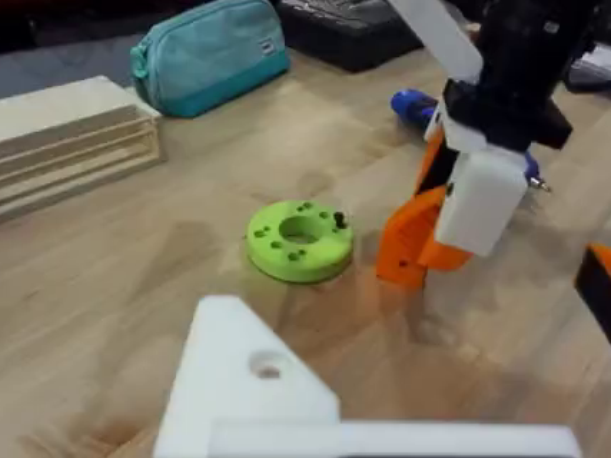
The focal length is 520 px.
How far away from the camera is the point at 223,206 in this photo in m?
0.484

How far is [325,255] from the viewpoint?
405 mm

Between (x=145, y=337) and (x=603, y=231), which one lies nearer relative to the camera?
(x=145, y=337)

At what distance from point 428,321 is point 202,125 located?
0.354 m

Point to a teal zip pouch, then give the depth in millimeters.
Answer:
(212, 52), 618 millimeters

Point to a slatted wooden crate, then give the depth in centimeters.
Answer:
(27, 148), 46.5 centimeters

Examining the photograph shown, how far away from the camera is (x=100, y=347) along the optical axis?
0.354 m

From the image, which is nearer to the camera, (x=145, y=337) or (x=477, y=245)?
(x=477, y=245)

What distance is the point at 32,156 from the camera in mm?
465

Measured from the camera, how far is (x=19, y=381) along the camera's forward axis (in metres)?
0.330

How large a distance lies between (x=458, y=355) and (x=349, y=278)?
0.104 meters

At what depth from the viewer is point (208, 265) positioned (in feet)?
1.379

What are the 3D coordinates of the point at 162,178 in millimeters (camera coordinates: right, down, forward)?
(-137, -49, 514)

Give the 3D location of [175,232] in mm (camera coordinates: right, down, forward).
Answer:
(-110, 3, 451)

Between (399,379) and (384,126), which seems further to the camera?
(384,126)

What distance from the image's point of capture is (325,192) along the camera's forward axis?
20.09 inches

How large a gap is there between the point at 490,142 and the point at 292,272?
0.582 ft

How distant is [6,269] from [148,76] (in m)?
0.267

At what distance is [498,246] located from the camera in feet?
1.505
